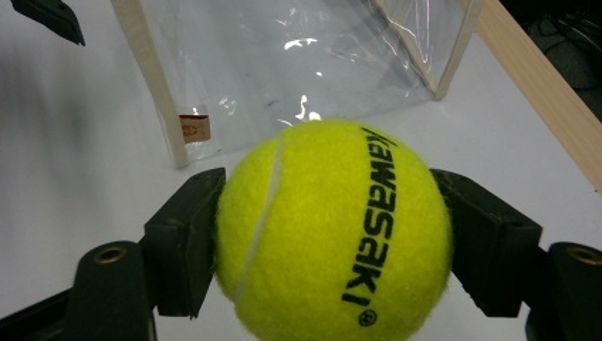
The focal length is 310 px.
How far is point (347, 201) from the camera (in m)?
0.066
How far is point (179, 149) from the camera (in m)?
0.211
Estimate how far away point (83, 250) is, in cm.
20.2
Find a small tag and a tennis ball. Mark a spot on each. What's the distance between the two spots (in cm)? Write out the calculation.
Small tag: pixel (195, 122), depth ≈ 19.3 cm
Tennis ball: pixel (332, 235), depth ≈ 6.5 cm
Gap across the image ≈ 8.5 cm
Depth gap = 19.3 - 6.5 = 12.8 cm
Straight-line distance = √(gap across the image² + depth gap²) = √(8.5² + 12.8²) = 15.4 cm
